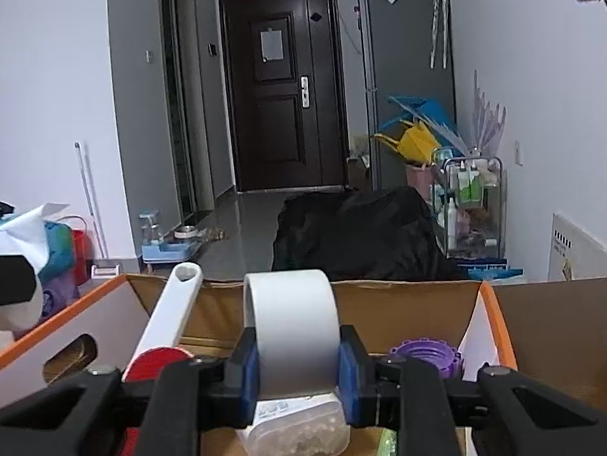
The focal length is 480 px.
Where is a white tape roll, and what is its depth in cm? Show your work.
Position in the image: (291, 308)
Edge pixels: (287, 271), (297, 395)
Apparent size = √((297 - 287)² + (395 - 271)²) = 124 px
Actual size ≈ 3.7 cm
Depth = focal length × actual size / apparent size = 480 × 3.7 / 124 = 14.3 cm
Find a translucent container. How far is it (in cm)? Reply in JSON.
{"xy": [298, 432], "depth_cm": 26.0}
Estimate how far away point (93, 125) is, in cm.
259.1
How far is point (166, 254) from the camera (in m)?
2.79
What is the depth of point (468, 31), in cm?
224.4
